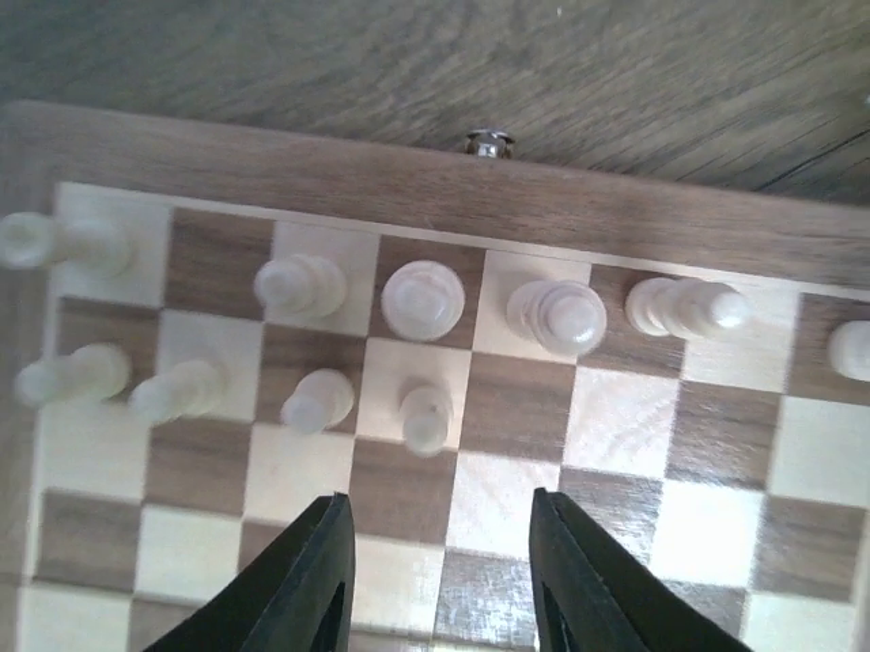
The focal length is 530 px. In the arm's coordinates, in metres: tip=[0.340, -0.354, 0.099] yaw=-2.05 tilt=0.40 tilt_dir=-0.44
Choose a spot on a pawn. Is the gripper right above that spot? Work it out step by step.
Pawn: pixel (95, 372)
Going straight down, the gripper lands at: (447, 440)
Error right in the picture ≈ -0.096 m
Error up in the picture ≈ 0.022 m
Picture right, in the arm's axes = (cos(yaw), sin(yaw)) = (cos(-2.05), sin(-2.05)) = (-0.461, -0.887)
Picture up, in the arm's axes = (-sin(yaw), cos(yaw)) = (0.887, -0.461)
Move = error right × picture right + error up × picture up = -0.096 × (-0.461, -0.887) + 0.022 × (0.887, -0.461) = (0.064, 0.075) m
New position = tip + move = (0.340, -0.354) + (0.064, 0.075) = (0.404, -0.279) m
Length of the move = √(0.064² + 0.075²) = 0.099 m
Lined up (within 0.02 m)? 0.099 ≥ 0.02, so no
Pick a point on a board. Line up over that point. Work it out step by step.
Board: pixel (717, 454)
Going straight down, the gripper lands at: (447, 440)
Error right in the picture ≈ 0.079 m
Error up in the picture ≈ -0.005 m
Picture right, in the arm's axes = (cos(yaw), sin(yaw)) = (cos(-2.05), sin(-2.05)) = (-0.461, -0.887)
Picture up, in the arm's axes = (-sin(yaw), cos(yaw)) = (0.887, -0.461)
Move = error right × picture right + error up × picture up = 0.079 × (-0.461, -0.887) + (-0.005) × (0.887, -0.461) = (-0.041, -0.068) m
New position = tip + move = (0.340, -0.354) + (-0.041, -0.068) = (0.299, -0.422) m
Length of the move = √((-0.041)² + (-0.068)²) = 0.079 m
Lined up already (within 0.02 m)? 0.079 ≥ 0.02, so no
